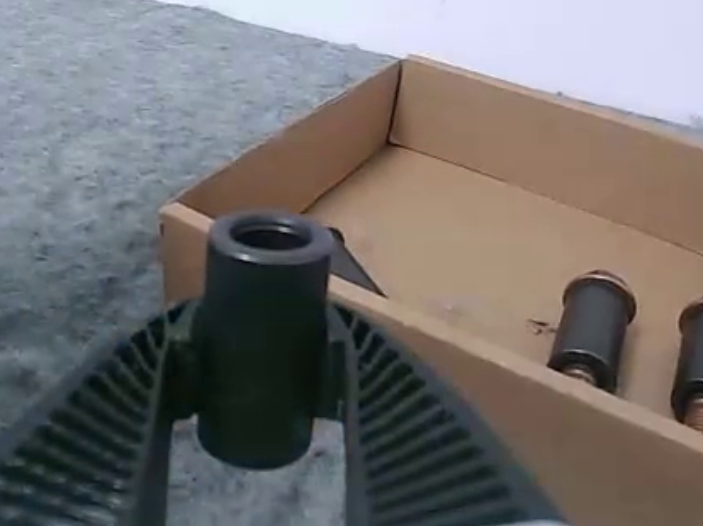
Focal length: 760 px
Query: open gripper how much for the upright black sleeve? Roughly is fine.
Result: 2 cm
Query: Based on this photo, what's the distance between the cardboard box @ (257, 177) and the upright black sleeve @ (262, 331)? Roughly is fine.
Result: 14 cm
Query: Which one is more distant from the lens: the cardboard box or the upright black sleeve?
Result: the cardboard box
Query: I'm curious how long the upright black sleeve is. Roughly is fine.
Result: 4 cm
